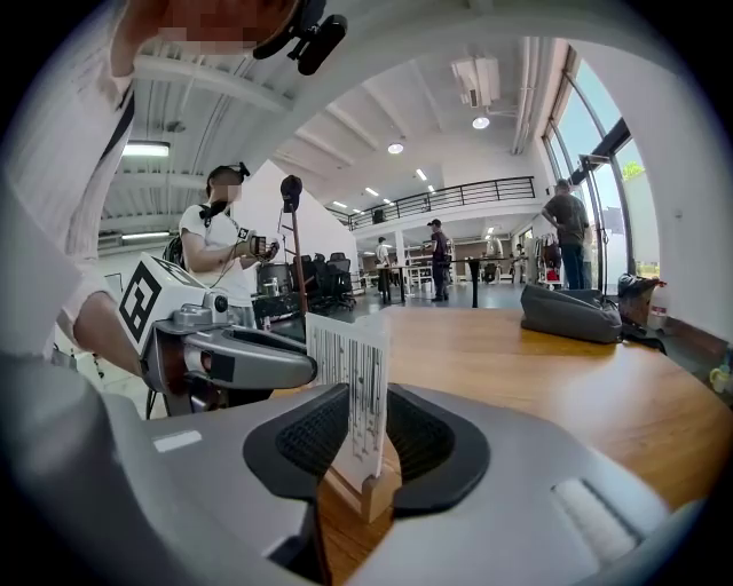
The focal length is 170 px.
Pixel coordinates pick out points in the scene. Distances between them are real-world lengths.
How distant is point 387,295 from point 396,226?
10.944 ft

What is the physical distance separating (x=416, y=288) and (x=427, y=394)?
463.8 centimetres

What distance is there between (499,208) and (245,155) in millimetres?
6138

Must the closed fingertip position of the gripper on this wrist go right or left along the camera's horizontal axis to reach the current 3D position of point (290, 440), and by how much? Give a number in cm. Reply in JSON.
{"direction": "left", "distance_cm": 2.2}

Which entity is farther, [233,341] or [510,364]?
[510,364]

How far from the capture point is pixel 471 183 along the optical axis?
438.7 cm

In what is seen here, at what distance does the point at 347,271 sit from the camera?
352.8 centimetres

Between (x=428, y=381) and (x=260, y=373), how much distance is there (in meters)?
0.275

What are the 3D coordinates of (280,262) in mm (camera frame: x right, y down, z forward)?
(-1448, -567, 2677)

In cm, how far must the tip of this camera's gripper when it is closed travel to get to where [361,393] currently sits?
1.2

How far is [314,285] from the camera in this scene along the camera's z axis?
9.606 ft

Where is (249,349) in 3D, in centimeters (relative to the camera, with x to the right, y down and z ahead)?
(-8.4, 3.8, 10.6)

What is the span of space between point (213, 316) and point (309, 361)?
10.8 cm

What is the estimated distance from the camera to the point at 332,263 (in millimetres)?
3282

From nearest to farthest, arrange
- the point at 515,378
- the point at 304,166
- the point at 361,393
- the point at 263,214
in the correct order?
the point at 361,393
the point at 515,378
the point at 263,214
the point at 304,166

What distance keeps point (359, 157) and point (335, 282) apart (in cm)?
427.5

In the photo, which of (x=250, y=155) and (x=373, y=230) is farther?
(x=373, y=230)

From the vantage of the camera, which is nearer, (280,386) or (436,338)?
(280,386)

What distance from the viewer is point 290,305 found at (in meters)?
1.442

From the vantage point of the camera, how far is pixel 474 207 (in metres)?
4.485

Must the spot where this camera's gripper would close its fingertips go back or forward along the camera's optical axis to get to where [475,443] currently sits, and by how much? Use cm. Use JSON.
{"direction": "back", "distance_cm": 6.7}

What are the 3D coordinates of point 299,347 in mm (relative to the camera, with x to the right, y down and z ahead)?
(-61, 47, 149)

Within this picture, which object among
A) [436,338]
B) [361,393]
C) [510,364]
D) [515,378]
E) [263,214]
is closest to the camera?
[361,393]

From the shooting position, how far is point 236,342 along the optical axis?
0.111 meters

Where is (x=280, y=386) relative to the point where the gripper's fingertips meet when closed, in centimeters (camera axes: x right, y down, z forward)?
(-5.5, 1.1, 0.1)

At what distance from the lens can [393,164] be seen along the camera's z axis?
4.679 metres

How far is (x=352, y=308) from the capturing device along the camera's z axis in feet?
10.790
